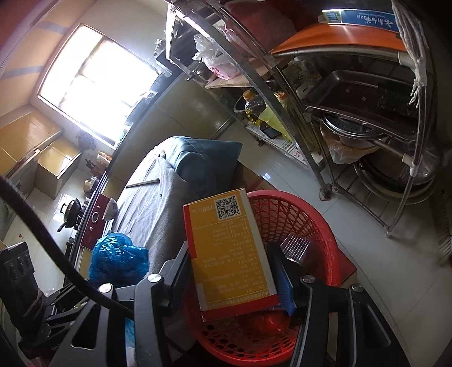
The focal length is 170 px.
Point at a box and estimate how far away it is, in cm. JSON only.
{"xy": [234, 283], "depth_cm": 9.1}
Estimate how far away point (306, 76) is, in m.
0.515
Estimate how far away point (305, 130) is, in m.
0.496
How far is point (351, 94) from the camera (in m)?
0.292
